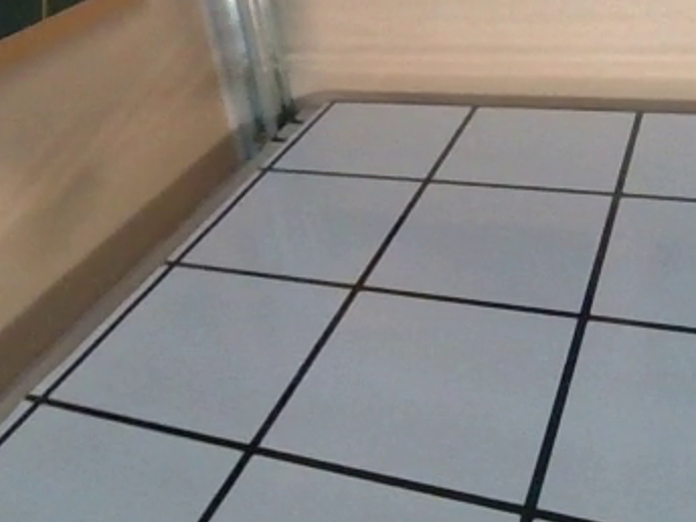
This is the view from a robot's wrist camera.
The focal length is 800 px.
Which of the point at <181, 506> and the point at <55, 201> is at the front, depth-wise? The point at <181, 506>
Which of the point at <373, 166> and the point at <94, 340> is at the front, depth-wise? The point at <94, 340>
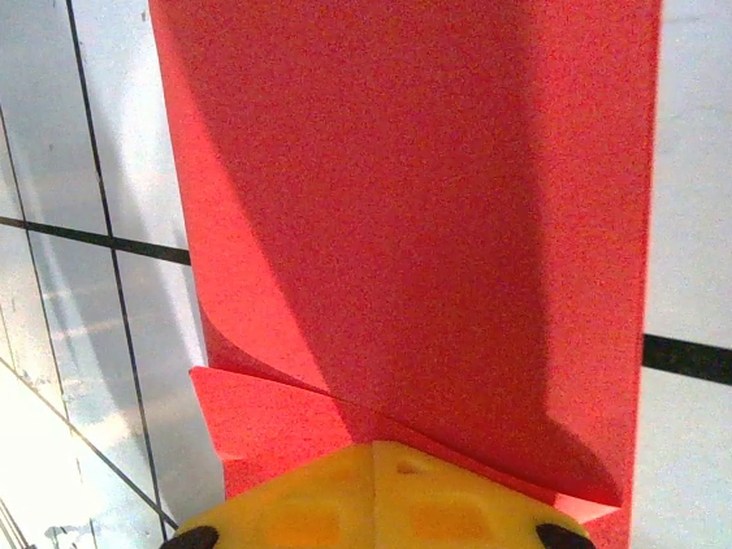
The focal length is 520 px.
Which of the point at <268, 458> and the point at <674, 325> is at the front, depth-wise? The point at <674, 325>
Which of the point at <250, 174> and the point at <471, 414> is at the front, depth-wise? The point at <471, 414>
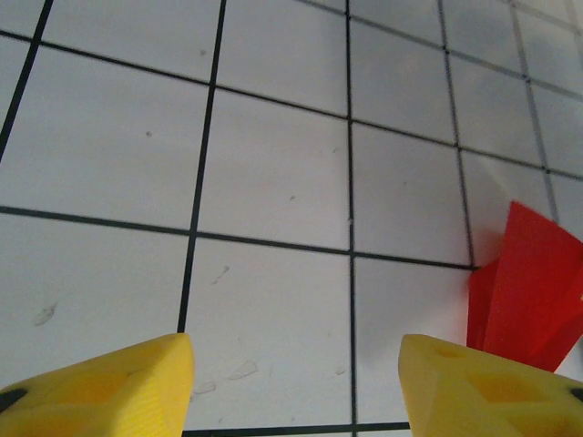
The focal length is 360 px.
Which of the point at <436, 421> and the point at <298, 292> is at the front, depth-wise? The point at <436, 421>
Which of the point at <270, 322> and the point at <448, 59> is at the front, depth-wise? The point at <270, 322>
